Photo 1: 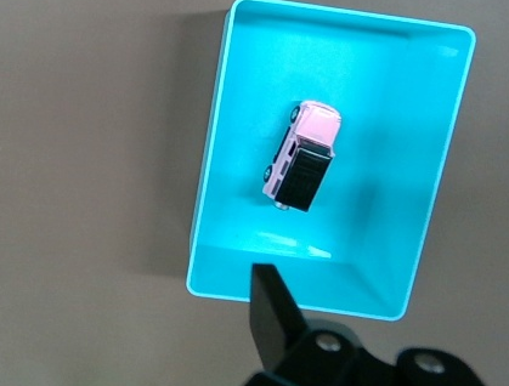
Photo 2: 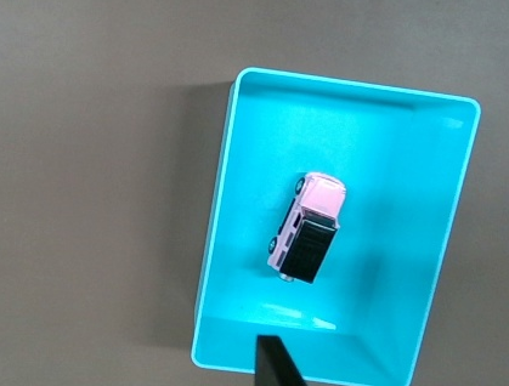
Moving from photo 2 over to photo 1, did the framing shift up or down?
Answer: Down.
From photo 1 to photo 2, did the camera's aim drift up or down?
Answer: Up.
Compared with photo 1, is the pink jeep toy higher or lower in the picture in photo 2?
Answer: Lower.
